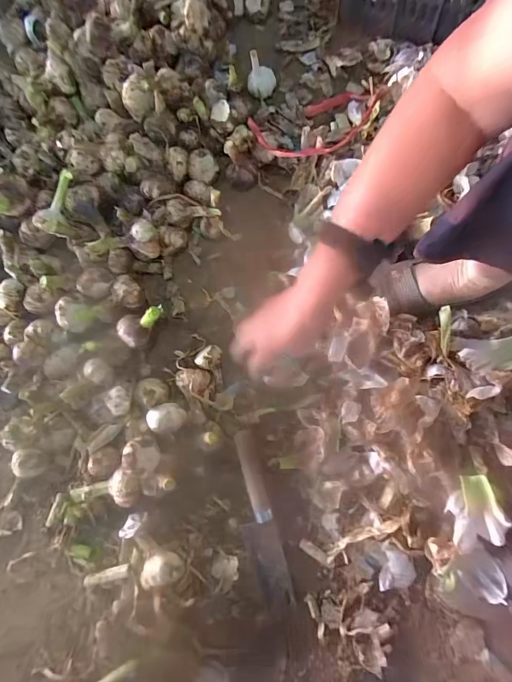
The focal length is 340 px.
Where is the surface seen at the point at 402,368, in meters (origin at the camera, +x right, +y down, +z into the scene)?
(0.204, 0.039, 0.481)

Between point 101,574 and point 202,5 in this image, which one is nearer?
point 101,574

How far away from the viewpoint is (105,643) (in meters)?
0.428

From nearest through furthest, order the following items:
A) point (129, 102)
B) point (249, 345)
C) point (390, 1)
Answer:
point (249, 345) → point (129, 102) → point (390, 1)

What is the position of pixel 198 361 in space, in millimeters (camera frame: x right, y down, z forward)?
(-87, 30, 520)

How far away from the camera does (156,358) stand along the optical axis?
539mm

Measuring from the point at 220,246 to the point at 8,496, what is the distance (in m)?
0.487

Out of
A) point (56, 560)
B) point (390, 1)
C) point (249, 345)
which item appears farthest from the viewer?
point (390, 1)

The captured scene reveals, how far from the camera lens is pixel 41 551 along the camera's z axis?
1.546 ft

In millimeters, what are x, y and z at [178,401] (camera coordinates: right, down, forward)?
(-121, 95, 535)

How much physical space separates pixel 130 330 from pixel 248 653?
1.501 ft

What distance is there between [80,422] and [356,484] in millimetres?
411

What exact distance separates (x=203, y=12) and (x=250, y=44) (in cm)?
13.9

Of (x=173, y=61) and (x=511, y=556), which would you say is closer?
(x=511, y=556)

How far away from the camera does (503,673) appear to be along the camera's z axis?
42.2 centimetres

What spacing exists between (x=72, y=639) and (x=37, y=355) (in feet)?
1.236

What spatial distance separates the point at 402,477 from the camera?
0.446 metres

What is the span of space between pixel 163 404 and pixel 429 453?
367 mm

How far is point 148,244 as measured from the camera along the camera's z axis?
0.521m

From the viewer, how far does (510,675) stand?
42.0 centimetres

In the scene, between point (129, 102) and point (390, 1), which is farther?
point (390, 1)

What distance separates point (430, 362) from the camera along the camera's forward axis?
470mm

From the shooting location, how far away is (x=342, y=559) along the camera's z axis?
0.470 metres
